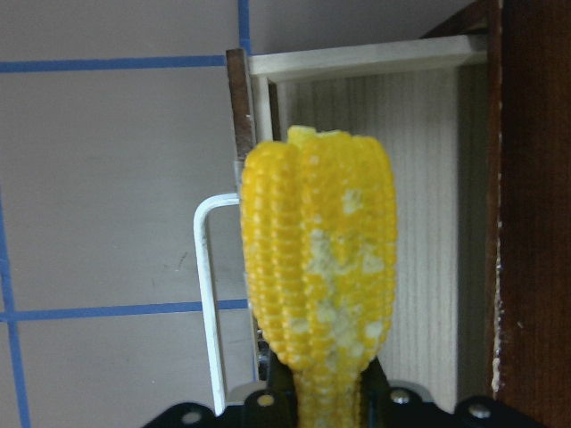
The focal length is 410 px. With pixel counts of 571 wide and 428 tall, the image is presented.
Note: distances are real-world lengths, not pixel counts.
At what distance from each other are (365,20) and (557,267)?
28.2cm

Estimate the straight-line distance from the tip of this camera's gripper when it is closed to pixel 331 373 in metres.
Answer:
0.039

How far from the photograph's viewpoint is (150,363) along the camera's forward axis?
42.6 centimetres

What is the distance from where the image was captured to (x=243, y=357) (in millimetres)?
432

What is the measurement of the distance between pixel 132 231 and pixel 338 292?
1.081ft

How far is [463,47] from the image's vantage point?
0.228 meters

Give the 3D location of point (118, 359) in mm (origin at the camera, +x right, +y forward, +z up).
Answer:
(-174, 423, -148)

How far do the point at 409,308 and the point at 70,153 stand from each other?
0.330 meters

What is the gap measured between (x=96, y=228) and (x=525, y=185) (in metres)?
0.362

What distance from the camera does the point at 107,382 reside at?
0.426 meters

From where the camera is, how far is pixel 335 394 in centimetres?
12.4

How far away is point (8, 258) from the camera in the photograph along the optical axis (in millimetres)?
400

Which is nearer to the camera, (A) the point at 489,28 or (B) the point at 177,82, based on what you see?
(A) the point at 489,28

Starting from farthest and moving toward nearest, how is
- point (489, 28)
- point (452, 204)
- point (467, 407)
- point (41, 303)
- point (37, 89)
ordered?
point (41, 303), point (37, 89), point (452, 204), point (489, 28), point (467, 407)

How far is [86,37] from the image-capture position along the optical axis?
0.373 meters

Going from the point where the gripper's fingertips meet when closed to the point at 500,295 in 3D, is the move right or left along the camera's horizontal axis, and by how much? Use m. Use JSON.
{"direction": "right", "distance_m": 0.096}

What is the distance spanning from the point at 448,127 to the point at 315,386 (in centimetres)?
21.9

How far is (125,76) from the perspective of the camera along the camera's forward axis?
38.1 centimetres

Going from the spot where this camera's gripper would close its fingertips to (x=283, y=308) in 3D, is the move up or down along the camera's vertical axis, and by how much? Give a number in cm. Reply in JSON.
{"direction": "up", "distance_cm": 3.0}

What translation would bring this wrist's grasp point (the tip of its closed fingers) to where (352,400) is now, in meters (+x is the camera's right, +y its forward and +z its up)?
(0.005, -0.047, 0.007)

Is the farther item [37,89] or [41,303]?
[41,303]

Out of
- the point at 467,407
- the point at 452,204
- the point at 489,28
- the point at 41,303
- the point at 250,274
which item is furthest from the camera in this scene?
the point at 41,303

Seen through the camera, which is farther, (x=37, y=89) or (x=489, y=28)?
(x=37, y=89)

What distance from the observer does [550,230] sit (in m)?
0.208

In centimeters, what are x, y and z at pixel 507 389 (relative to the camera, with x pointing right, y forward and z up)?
(11.8, 22.1, -9.3)

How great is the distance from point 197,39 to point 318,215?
323 mm

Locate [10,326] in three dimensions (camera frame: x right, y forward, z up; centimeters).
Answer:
(-27.7, 41.1, -11.1)
